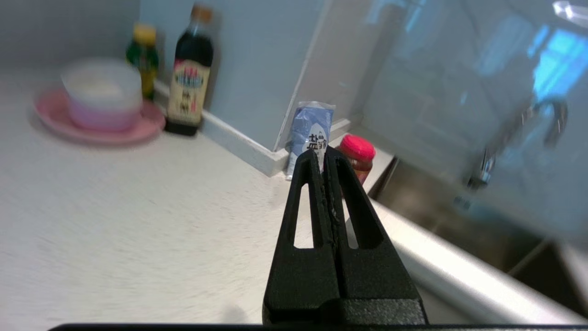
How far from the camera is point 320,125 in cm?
56.4

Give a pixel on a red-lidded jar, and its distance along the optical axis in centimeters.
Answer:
(356, 154), 54.3 centimeters

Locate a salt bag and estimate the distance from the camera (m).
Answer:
[310,131], 0.563 m
